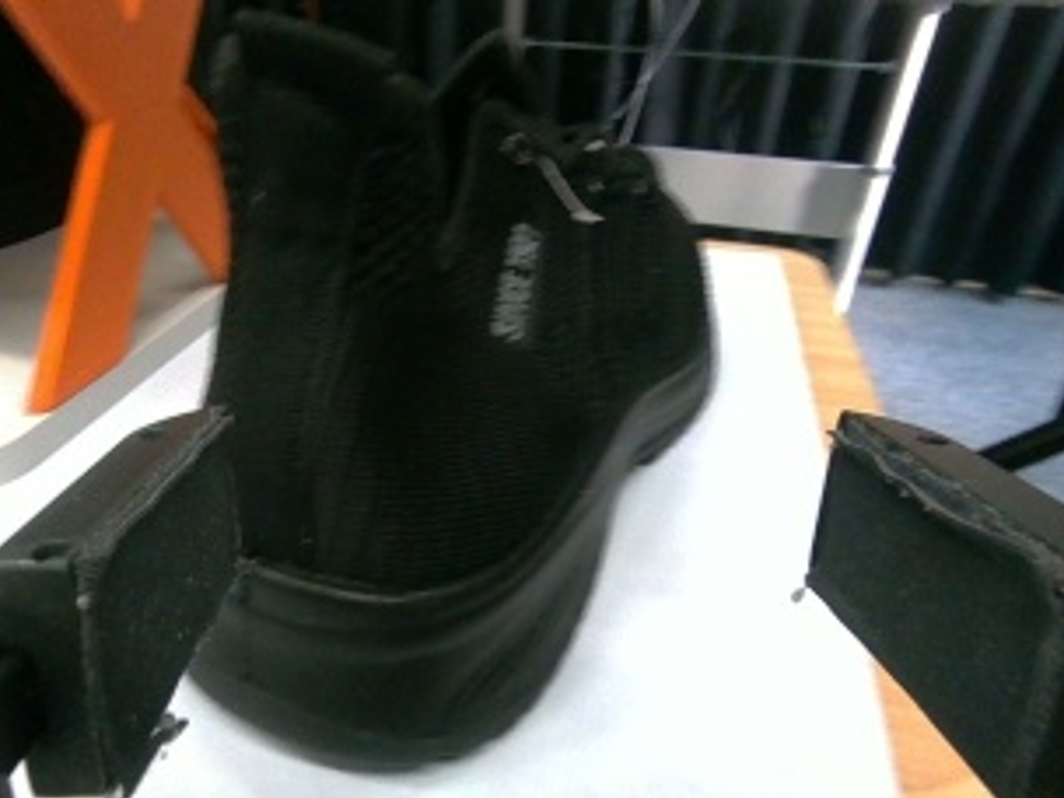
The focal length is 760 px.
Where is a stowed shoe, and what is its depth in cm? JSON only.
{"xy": [463, 365], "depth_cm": 15.0}
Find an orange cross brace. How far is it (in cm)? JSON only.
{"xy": [113, 43], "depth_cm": 22.6}
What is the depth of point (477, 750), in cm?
15.1
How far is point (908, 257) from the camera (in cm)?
196.2
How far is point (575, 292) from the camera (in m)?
0.190
